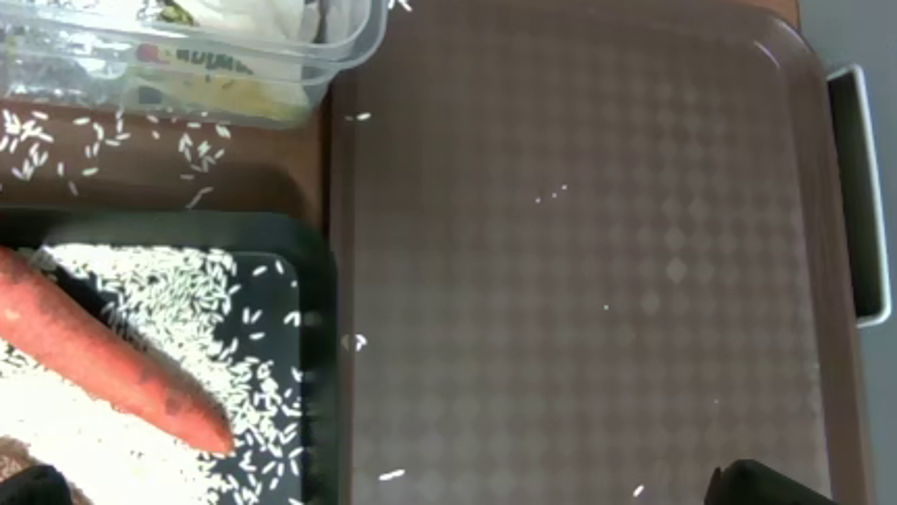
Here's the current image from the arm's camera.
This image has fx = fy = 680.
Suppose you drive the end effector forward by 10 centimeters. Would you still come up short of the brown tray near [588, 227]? Yep
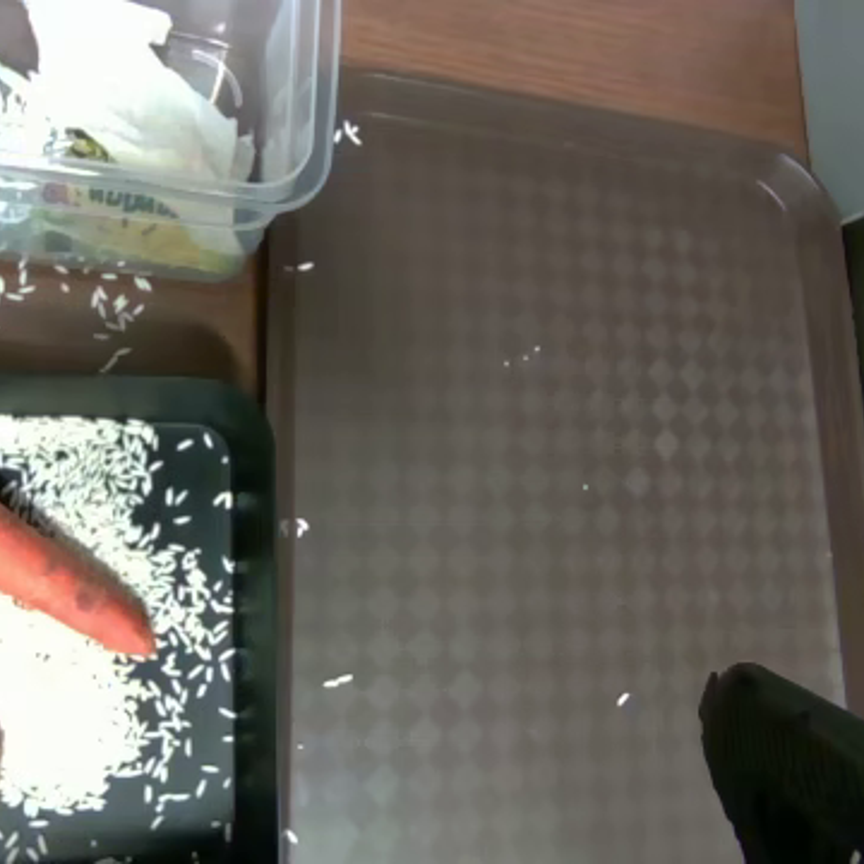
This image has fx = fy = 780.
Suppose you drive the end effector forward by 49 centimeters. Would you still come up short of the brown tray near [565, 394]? Nope
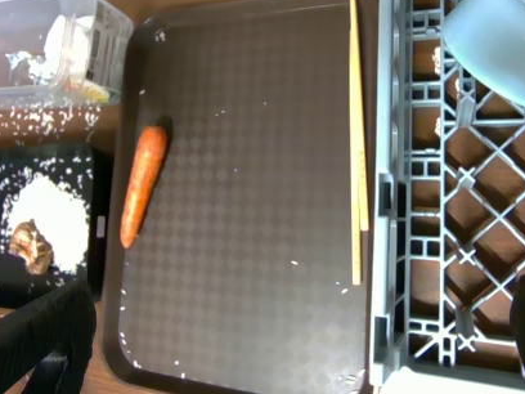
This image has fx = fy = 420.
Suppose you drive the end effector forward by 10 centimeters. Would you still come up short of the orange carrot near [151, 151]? Yep
